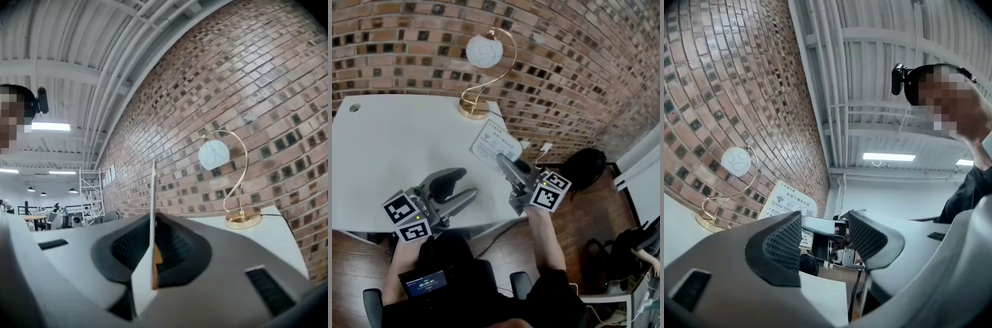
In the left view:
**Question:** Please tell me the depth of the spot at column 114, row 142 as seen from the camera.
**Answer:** About 167 centimeters

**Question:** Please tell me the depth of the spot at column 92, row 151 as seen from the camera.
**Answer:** About 246 centimeters

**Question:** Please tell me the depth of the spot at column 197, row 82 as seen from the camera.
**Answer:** About 55 centimeters

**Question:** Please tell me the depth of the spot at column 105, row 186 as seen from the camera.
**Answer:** About 211 centimeters

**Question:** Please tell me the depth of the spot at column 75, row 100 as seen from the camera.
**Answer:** About 125 centimeters

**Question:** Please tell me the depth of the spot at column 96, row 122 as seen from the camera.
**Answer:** About 156 centimeters

